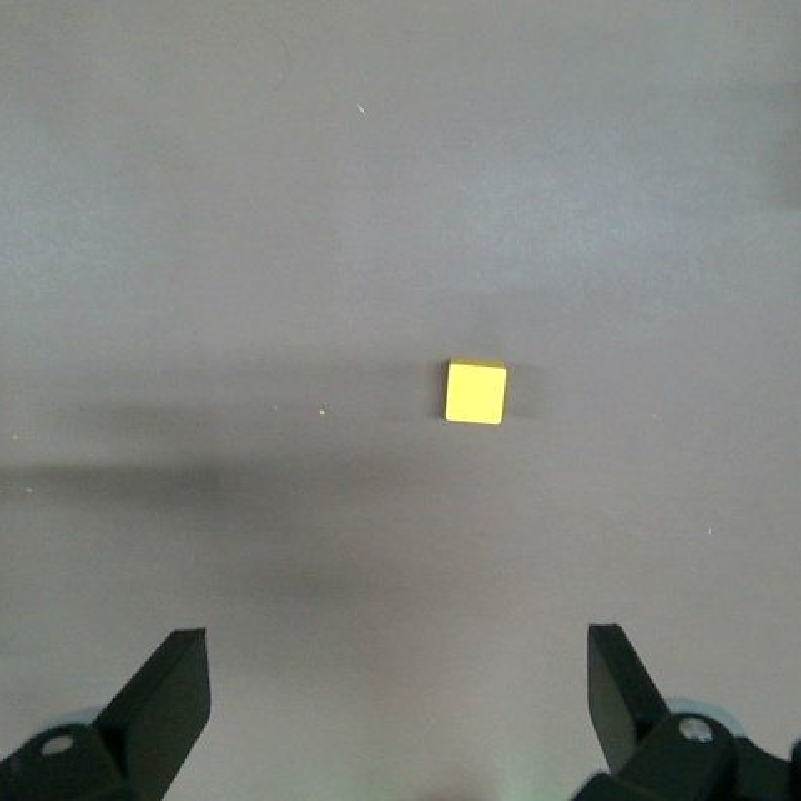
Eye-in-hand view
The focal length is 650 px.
Q1. How far should the hand move laterally to line up with the yellow block seen at column 474, row 392?
A1. Right: 4.4 cm.

Q2. if the hand moves 27 cm straight ahead, does it still fall short of the yellow block seen at column 474, row 392
A2. Yes.

Q3. Hand frame: the yellow block seen at column 474, row 392's up/down offset from the tool axis?
A3. Up: 2.2 cm.

